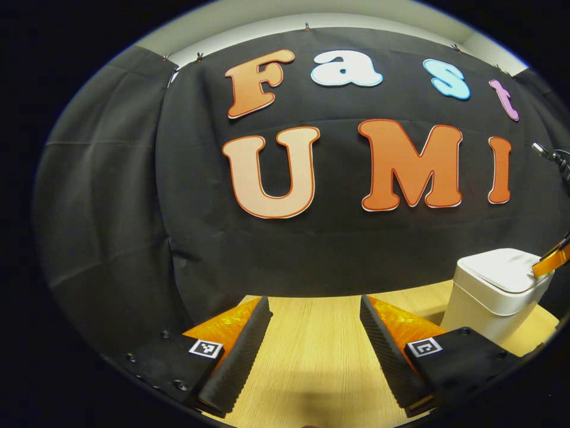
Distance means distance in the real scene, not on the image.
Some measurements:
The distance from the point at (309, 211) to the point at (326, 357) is 52.1 centimetres.
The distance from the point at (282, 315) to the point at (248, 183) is 55.8 centimetres.
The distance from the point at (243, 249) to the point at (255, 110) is 57.6 centimetres.
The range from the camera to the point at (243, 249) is 68.7 centimetres.
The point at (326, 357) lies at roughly 38.0 centimetres from the camera.
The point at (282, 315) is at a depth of 62.2 centimetres.
